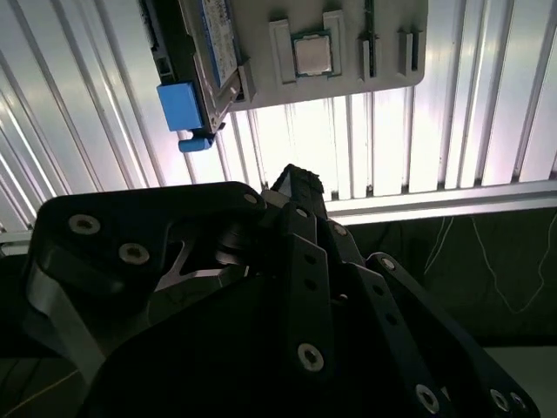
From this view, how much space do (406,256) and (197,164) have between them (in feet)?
4.20

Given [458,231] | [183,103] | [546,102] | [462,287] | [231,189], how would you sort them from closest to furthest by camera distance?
[231,189] < [183,103] < [546,102] < [458,231] < [462,287]

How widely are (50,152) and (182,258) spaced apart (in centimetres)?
38.8

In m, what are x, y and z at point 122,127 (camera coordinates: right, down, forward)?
(-0.169, -0.087, 0.375)

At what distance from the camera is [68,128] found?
0.38 metres

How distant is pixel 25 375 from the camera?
1.75m

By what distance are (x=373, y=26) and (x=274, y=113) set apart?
0.12 metres

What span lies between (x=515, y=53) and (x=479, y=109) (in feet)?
0.18

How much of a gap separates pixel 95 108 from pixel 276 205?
1.061ft

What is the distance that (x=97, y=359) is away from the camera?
0.207ft

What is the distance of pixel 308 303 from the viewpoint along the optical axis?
7.7cm

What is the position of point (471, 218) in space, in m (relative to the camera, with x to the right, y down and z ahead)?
(0.770, 0.043, 1.358)

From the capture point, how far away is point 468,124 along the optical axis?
353mm

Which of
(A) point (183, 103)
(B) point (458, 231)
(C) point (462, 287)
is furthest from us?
(C) point (462, 287)

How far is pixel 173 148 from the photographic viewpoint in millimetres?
385

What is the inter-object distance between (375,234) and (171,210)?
1.41m

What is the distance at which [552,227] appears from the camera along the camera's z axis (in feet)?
4.47

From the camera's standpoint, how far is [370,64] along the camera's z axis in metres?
0.30

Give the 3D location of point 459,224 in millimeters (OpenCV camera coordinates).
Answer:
(729, 67, 1374)

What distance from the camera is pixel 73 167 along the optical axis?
404 mm

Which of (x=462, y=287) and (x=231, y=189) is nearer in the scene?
(x=231, y=189)

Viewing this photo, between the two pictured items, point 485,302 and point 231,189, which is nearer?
point 231,189

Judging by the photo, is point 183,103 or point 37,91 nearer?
point 183,103
